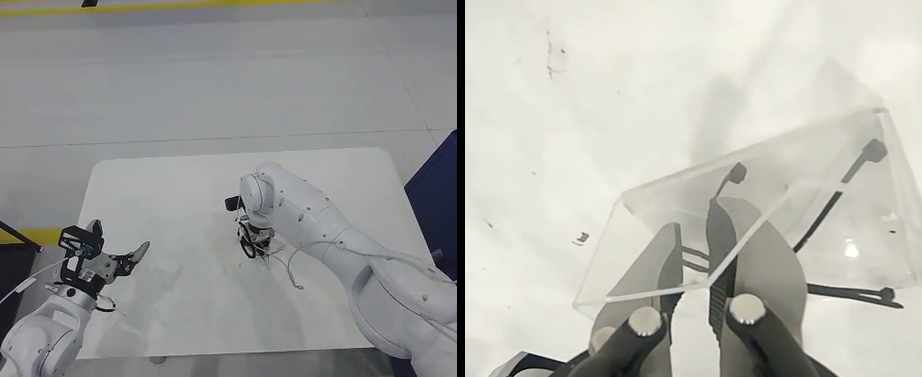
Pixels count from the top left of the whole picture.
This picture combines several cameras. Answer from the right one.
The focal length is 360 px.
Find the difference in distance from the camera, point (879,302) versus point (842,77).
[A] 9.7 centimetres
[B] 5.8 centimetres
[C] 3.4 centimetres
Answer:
B
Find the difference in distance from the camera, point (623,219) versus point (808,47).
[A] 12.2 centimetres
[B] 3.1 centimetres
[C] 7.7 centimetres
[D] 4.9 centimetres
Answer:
D
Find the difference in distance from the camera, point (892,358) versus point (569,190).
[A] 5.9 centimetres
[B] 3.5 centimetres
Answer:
A
